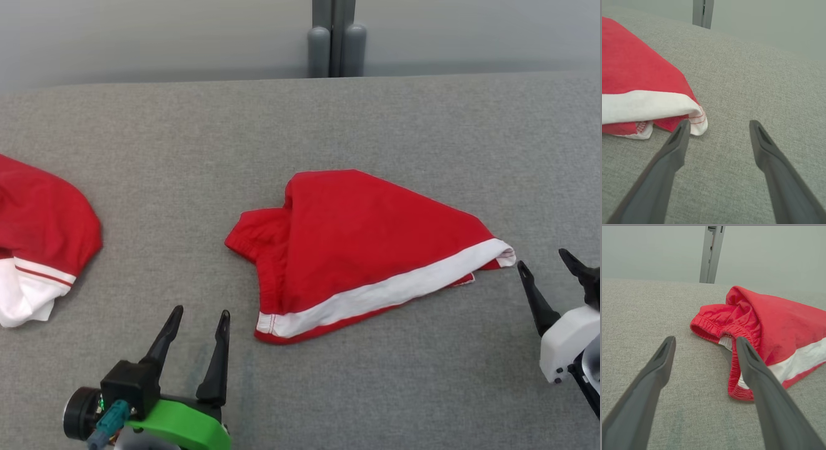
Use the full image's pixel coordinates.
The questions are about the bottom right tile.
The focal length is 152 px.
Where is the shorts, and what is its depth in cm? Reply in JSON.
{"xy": [782, 325], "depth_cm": 17.8}
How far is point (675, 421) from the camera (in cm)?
14.6
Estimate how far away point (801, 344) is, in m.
0.184
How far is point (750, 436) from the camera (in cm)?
14.7
